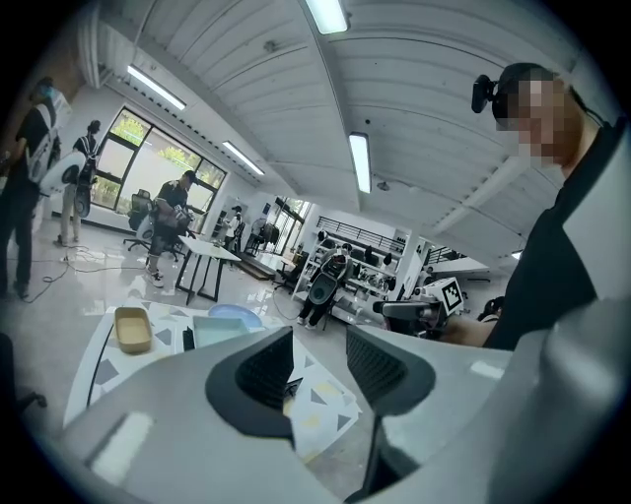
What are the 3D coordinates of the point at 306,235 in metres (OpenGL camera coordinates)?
(-0.380, 0.622, -4.679)

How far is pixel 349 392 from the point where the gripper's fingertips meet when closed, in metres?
0.58

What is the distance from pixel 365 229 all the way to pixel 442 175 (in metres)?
3.23

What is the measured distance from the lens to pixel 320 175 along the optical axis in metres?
3.06

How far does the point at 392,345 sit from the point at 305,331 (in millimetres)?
2496

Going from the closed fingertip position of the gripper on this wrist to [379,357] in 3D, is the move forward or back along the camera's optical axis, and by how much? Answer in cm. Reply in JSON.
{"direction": "back", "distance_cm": 4.3}

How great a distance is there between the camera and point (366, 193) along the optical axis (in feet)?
9.88

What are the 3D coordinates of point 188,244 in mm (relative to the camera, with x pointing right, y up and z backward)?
(-1517, 126, -1426)

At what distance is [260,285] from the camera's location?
10.884 feet

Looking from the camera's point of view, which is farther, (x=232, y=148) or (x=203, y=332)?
(x=232, y=148)

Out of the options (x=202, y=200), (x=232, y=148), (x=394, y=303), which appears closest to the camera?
(x=394, y=303)

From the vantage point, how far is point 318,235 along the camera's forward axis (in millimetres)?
3359

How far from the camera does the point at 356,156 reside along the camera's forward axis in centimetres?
158.7

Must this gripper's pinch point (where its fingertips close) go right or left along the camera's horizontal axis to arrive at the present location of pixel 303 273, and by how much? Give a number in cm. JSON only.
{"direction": "left", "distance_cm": 35.1}

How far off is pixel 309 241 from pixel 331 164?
2548mm

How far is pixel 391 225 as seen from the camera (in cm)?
334.8

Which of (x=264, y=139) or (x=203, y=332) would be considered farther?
(x=264, y=139)

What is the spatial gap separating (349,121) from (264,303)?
303.9 centimetres

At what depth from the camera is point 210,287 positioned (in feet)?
7.01

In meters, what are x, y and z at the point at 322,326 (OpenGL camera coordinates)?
(0.088, -1.317, -2.598)

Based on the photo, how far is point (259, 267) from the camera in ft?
13.63

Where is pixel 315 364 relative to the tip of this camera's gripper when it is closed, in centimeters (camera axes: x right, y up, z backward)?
(-2.1, -41.0, -43.6)

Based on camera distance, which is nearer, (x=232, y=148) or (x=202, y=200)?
(x=232, y=148)

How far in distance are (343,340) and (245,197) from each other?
4.78m

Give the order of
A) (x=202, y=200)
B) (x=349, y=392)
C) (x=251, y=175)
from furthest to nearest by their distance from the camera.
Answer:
(x=251, y=175) → (x=202, y=200) → (x=349, y=392)

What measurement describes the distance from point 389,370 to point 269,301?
2.96 metres

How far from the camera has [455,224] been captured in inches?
93.90
